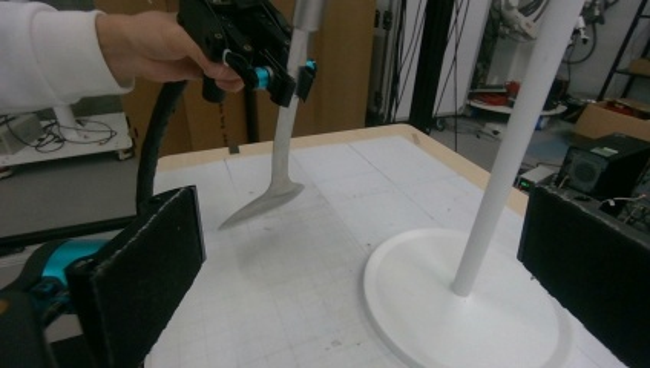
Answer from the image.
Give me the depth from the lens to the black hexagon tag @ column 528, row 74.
This photo doesn't show any black hexagon tag.
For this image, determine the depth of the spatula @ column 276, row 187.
0.31 m
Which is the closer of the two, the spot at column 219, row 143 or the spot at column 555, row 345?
The spot at column 555, row 345
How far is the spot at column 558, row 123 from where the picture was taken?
2.86 m
